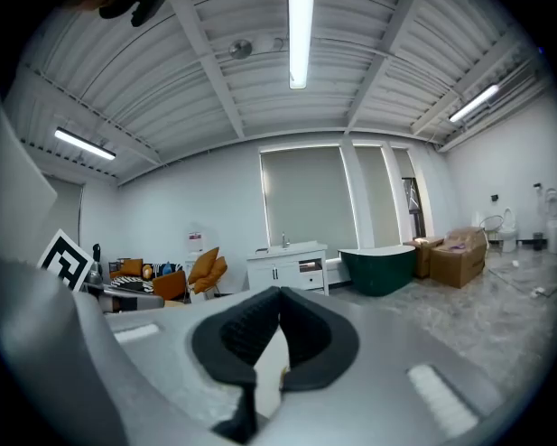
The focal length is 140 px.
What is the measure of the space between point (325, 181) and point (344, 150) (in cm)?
71.2

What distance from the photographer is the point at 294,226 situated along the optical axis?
2.19 m

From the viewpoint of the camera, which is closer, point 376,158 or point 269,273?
point 269,273

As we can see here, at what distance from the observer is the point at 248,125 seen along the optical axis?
1998 millimetres

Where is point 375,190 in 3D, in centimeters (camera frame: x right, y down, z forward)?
(175.8, -58.7, 215.8)

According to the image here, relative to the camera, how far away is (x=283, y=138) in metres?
2.20

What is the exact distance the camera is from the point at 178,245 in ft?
7.18

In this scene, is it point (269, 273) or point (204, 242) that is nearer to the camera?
point (269, 273)

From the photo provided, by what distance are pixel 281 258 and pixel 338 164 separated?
1.93 m

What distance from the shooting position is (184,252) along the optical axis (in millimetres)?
2169

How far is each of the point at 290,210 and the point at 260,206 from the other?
1.589 ft

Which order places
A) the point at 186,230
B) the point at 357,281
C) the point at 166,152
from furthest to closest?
the point at 166,152 > the point at 186,230 > the point at 357,281

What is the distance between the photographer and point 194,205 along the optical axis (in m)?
2.22

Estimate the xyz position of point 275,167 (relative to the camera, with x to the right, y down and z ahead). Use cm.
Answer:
(-4.9, -96.4, 228.4)

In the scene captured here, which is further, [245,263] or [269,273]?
[245,263]

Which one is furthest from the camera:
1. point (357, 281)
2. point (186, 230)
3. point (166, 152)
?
point (166, 152)

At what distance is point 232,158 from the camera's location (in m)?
2.24

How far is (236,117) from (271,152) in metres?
0.83

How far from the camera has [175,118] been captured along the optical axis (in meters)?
1.52

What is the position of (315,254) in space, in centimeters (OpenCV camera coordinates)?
(43.1, 36.4, 154.8)

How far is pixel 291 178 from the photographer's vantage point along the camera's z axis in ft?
7.40

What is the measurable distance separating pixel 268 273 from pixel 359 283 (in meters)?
1.18

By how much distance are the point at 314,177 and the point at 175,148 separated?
9.020 feet
